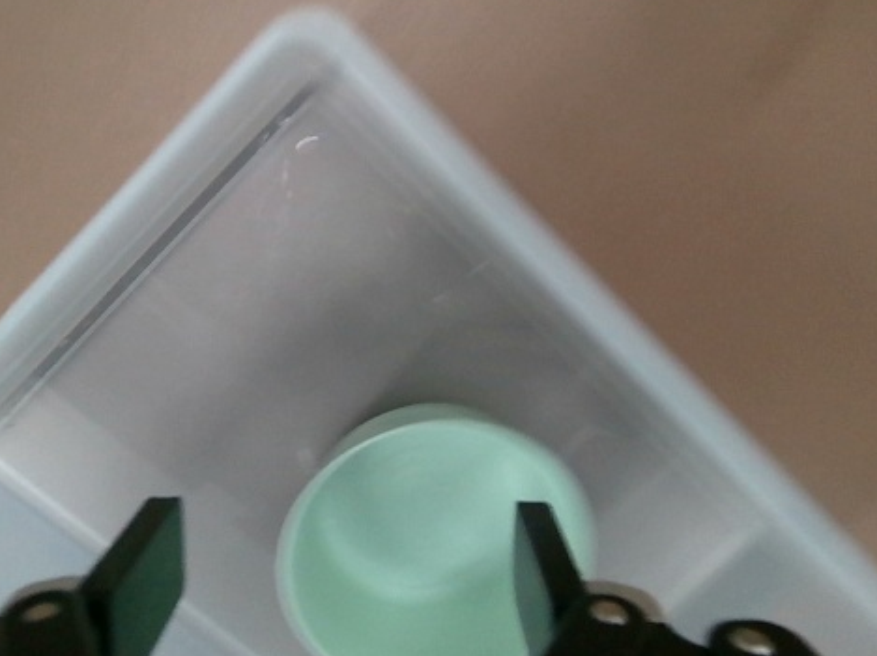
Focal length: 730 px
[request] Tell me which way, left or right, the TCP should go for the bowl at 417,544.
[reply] Confirmed: right.
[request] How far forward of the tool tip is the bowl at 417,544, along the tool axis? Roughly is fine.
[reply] 6 in forward.
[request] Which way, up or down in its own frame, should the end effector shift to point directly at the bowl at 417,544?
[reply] You'd move down.
